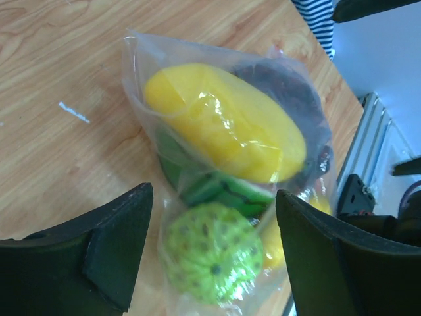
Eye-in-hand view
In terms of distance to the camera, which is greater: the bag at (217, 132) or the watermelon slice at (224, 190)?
The watermelon slice
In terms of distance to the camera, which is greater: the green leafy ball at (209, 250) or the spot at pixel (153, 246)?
The spot at pixel (153, 246)
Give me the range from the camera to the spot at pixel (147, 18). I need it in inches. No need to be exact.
10 in
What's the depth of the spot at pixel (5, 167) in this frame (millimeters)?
177 mm
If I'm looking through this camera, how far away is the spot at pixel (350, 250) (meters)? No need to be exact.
0.07 m
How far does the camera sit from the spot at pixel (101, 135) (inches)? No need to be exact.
9 in
